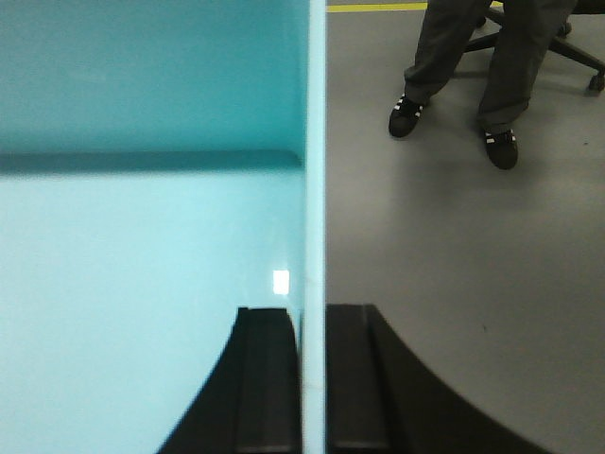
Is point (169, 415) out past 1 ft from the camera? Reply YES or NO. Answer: NO
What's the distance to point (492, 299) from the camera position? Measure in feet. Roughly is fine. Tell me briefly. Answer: Maybe 4 ft.
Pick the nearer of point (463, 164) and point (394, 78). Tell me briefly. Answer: Point (463, 164) is nearer the lens.
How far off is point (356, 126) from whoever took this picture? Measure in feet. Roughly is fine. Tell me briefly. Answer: Close to 6 ft.
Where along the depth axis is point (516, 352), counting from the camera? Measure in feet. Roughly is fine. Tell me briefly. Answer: The camera is 4 ft from point (516, 352).
